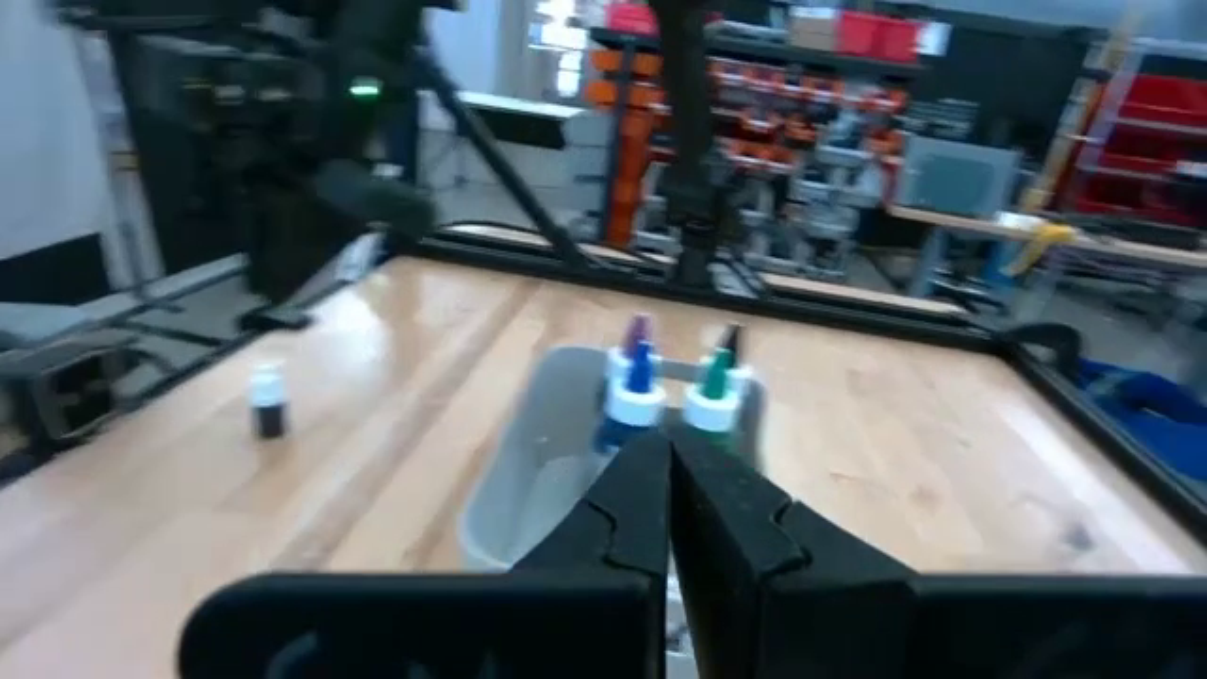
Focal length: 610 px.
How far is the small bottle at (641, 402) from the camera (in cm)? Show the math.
Actual span ≈ 3.0 cm
Edge pixels: (608, 394), (663, 408)
Span in pixels = √((663 − 608)² + (408 − 394)²) = 57 px
Depth = focal length × actual span / span in pixels = 610 × 3.0 / 57 = 32.1 cm
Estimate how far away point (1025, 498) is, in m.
0.439
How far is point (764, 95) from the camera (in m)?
2.118
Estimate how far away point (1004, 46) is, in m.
3.246
